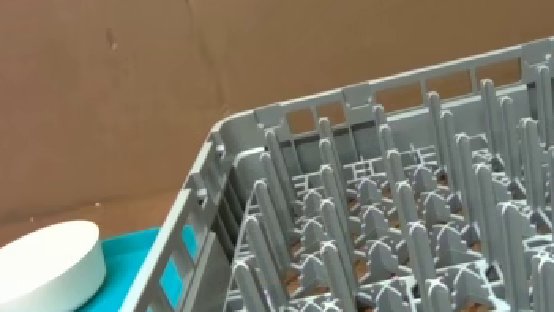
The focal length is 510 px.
Does the camera see the spot at [396, 156] from a shorter distance than the spot at [258, 16]? Answer: Yep
how far away is the spot at [27, 24] from the camera in this shot
Answer in a sentence. Answer: I'd estimate 624 millimeters.
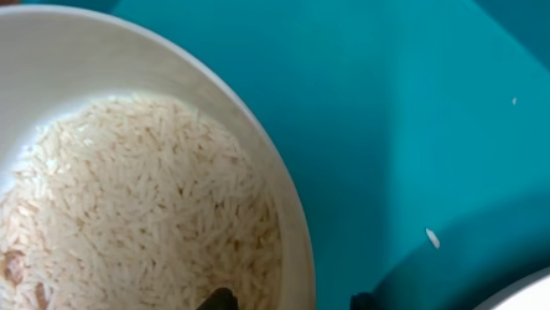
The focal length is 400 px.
how far away is the spot at [364, 196] from the camera in this shot
Answer in a sentence. Answer: I'd estimate 127 millimeters.
